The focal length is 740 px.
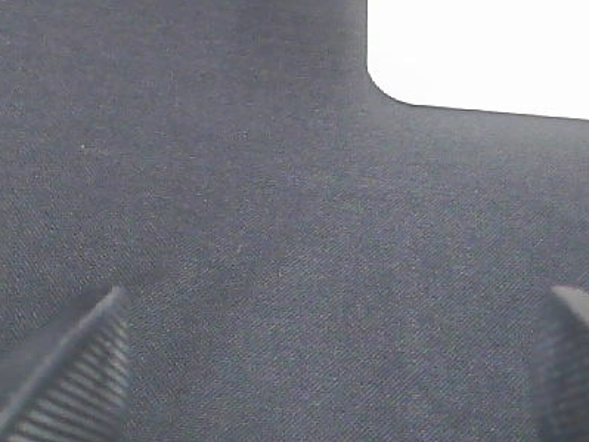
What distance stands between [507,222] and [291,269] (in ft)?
0.41

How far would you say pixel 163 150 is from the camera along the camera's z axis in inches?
16.75

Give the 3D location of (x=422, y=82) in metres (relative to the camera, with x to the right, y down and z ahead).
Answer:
(0.076, -0.082, 0.426)

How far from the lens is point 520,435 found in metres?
0.34

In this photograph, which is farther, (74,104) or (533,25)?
(74,104)

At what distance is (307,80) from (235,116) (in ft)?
0.18

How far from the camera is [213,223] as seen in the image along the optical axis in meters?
0.40

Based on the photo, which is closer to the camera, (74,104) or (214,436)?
(214,436)

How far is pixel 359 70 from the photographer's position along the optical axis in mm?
468

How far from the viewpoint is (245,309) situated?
0.37 metres

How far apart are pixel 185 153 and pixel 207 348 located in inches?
4.68

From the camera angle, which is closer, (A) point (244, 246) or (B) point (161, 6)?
(A) point (244, 246)

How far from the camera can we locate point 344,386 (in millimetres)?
354

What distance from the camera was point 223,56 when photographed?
1.539 ft

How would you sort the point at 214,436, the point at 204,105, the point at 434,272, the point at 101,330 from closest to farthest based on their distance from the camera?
the point at 101,330, the point at 214,436, the point at 434,272, the point at 204,105

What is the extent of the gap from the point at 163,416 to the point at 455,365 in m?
0.14

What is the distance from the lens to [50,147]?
1.387ft

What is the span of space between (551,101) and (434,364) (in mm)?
177

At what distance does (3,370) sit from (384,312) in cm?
29.4

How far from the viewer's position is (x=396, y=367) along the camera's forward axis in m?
0.36

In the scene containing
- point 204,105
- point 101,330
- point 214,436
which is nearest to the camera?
point 101,330

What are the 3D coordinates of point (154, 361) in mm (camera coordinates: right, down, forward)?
(-65, 65, 357)

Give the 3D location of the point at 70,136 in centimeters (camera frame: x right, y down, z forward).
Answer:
(-12.8, -4.8, 42.7)
